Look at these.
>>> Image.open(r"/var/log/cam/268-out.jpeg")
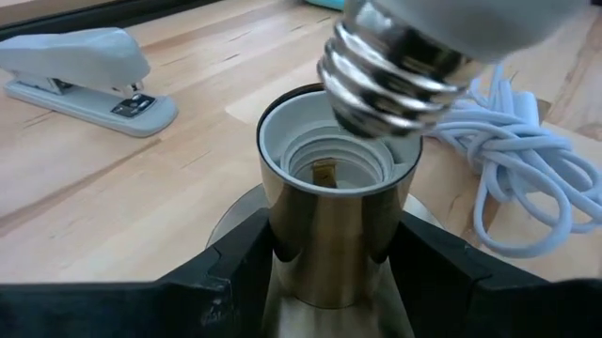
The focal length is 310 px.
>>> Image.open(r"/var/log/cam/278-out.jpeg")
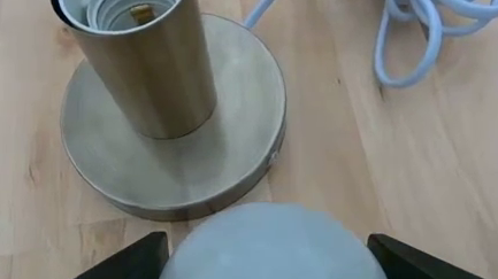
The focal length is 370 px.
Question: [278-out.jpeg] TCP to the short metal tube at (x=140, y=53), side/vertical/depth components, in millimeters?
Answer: left: 38 mm, up: 52 mm, forward: 20 mm

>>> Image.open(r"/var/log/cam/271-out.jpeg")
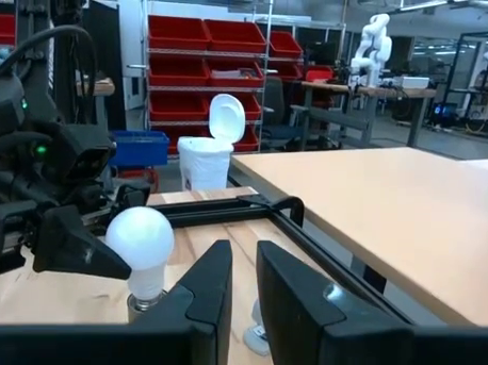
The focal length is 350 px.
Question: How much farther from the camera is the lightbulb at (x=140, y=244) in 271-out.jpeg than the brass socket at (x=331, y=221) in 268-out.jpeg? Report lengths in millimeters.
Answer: 217 mm

